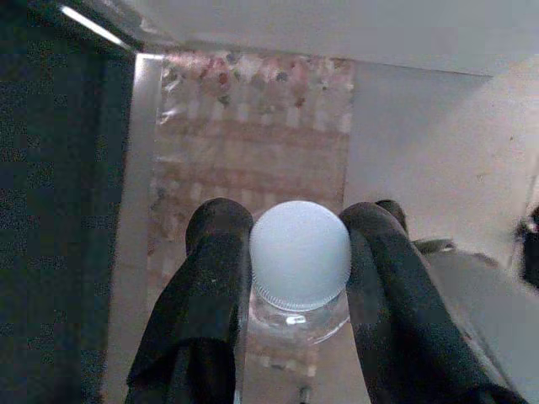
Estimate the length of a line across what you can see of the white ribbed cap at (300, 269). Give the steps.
Actual span ≈ 2.8 cm
Edges: (300, 201), (300, 310)
Apparent span = 310 − 201 = 109 px
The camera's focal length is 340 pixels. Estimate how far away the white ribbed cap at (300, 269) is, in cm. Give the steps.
Depth = focal length × actual span / apparent span = 340 × 2.8 / 109 = 8.7 cm
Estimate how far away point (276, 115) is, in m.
0.660
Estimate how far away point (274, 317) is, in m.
0.090
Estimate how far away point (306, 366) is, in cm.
69.7
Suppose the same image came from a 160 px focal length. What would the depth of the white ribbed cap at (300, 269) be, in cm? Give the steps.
Depth = focal length × actual span / apparent span = 160 × 2.8 / 109 = 4.1 cm
